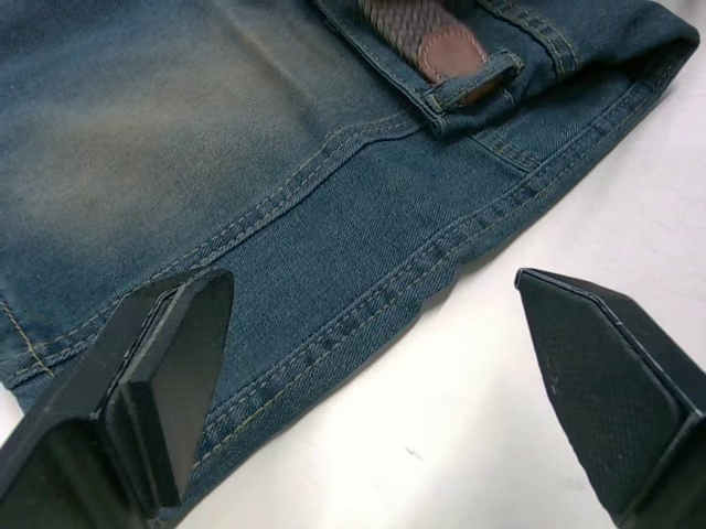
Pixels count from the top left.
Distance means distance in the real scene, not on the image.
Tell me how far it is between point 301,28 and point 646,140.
~178 millimetres
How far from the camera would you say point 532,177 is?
~186 millimetres
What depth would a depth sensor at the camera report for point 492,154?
~194 millimetres
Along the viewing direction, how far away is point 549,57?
~188 millimetres
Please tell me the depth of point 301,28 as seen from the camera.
~223 millimetres
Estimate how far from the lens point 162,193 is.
~184 millimetres
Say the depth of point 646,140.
~204 millimetres
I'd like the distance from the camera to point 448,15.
~204 millimetres
